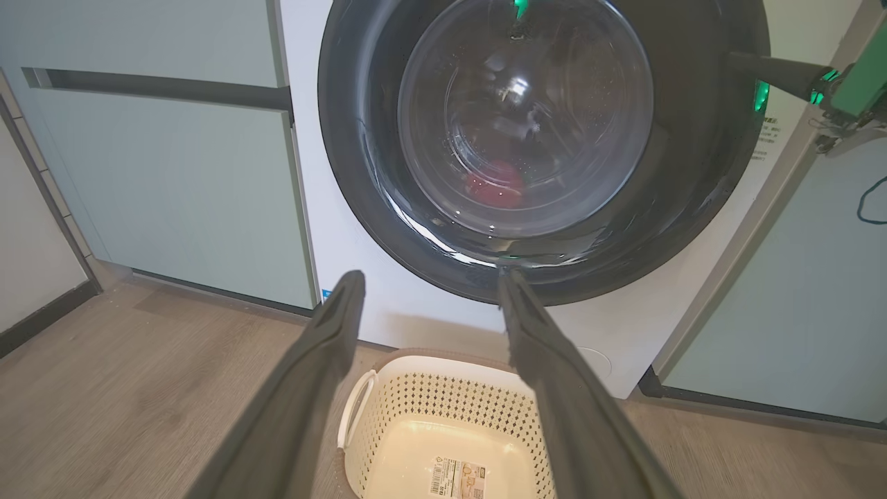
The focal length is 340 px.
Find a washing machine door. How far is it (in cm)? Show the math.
Position in the image: (693, 174)
Edges: (328, 152), (751, 152)
Apparent span = 751 − 328 = 423 px
Real span ≈ 47.3 cm
Depth = focal length × real span ÷ apparent span = 340 × 47.3 ÷ 423 = 38.0 cm
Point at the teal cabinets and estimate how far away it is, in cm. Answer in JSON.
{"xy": [174, 174], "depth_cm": 58.3}
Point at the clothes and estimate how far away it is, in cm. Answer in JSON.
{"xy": [495, 186], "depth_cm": 47.3}
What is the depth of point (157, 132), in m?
0.542
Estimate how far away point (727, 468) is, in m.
0.547
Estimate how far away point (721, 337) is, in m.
0.505
